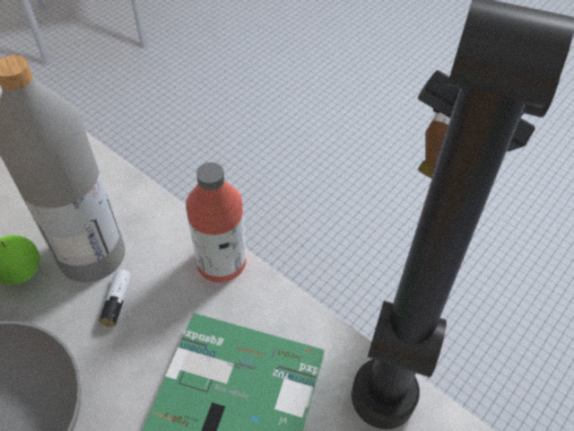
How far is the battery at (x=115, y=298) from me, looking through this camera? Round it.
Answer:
74 centimeters
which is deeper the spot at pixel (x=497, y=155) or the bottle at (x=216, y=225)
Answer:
the bottle at (x=216, y=225)
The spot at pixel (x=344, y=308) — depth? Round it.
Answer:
174 centimeters
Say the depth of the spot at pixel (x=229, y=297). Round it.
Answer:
76 centimeters
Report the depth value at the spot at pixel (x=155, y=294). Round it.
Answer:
77 centimeters
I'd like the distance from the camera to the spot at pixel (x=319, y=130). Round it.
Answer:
217 centimeters
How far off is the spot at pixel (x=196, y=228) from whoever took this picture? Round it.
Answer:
69 centimeters
